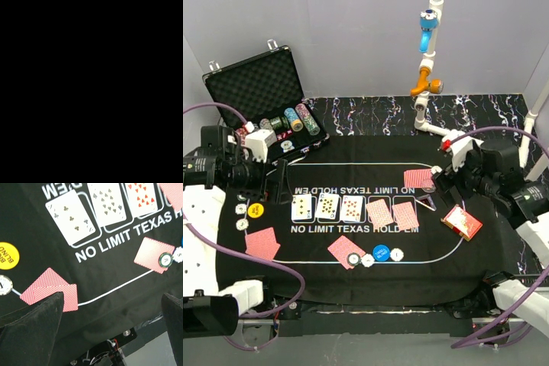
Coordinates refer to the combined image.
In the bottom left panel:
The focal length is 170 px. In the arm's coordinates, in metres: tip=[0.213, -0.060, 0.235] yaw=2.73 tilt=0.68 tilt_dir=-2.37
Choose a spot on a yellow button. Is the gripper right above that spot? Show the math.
Yellow button: pixel (3, 256)
Where the gripper would land: (82, 259)
Error right in the picture ≈ -0.148 m
Error up in the picture ≈ 0.013 m
Picture right, in the arm's axes = (cos(yaw), sin(yaw)) = (cos(2.73), sin(2.73)) = (-0.916, 0.400)
Picture up, in the arm's axes = (-sin(yaw), cos(yaw)) = (-0.400, -0.916)
Move = error right × picture right + error up × picture up = -0.148 × (-0.916, 0.400) + 0.013 × (-0.400, -0.916) = (0.130, -0.071) m
New position = tip + move = (0.213, -0.060) + (0.130, -0.071) = (0.343, -0.131) m
Length of the move = √(0.130² + (-0.071)²) = 0.148 m
Lined up (within 0.02 m)? 0.148 ≥ 0.02, so no
